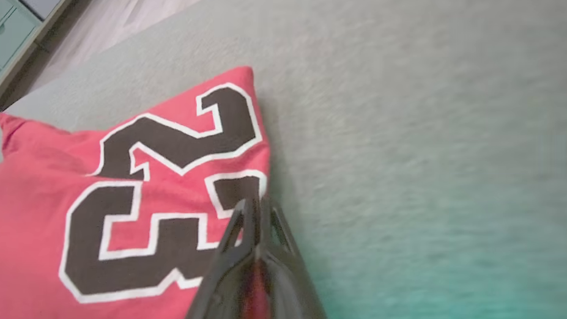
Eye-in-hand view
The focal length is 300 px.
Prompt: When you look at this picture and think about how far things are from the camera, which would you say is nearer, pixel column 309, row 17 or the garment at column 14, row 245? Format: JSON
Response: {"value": "garment at column 14, row 245"}

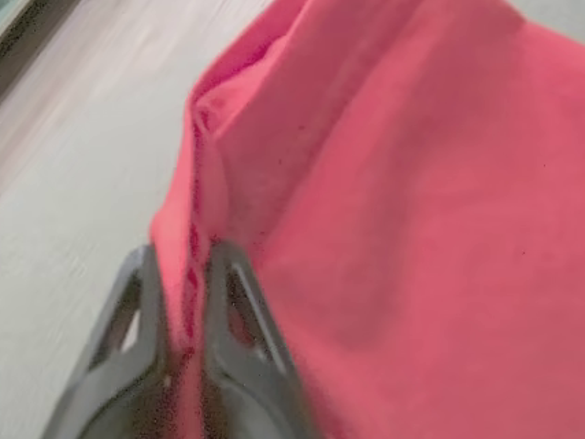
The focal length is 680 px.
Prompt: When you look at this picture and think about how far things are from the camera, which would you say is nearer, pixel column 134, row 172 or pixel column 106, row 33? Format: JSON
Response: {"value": "pixel column 134, row 172"}

